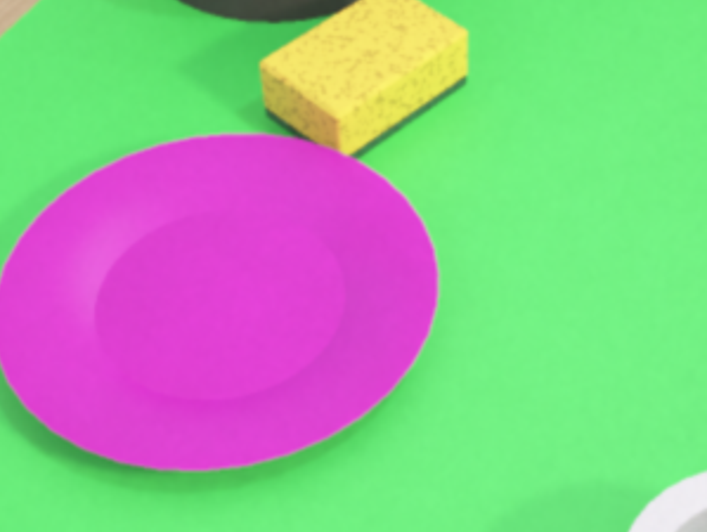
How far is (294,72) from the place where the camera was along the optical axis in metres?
0.746

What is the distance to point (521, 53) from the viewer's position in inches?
31.63

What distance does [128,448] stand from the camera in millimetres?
631

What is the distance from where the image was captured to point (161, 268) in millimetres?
708

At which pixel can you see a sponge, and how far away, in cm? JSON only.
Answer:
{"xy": [365, 72], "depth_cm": 74.3}
